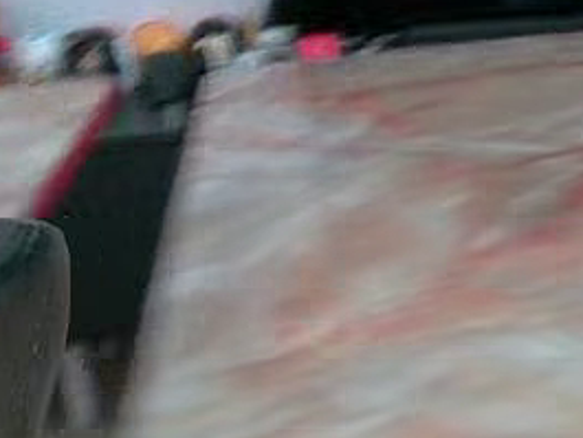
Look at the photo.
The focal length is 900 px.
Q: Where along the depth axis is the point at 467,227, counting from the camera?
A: Maybe 18.6 inches.
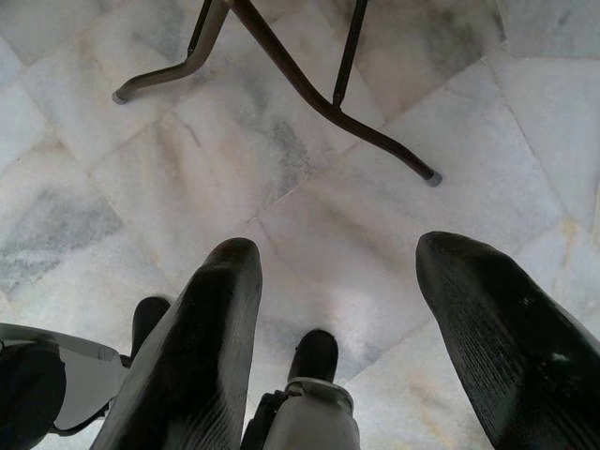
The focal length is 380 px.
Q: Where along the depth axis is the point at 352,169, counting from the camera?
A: Maybe 27.3 inches.
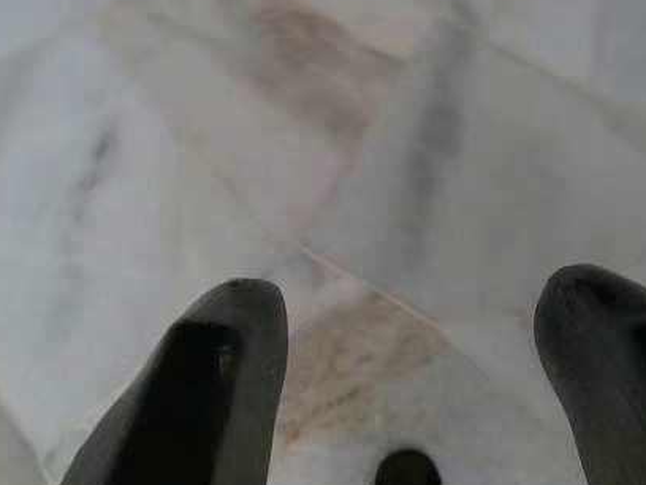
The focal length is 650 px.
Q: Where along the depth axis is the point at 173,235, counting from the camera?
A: Maybe 28.1 inches.
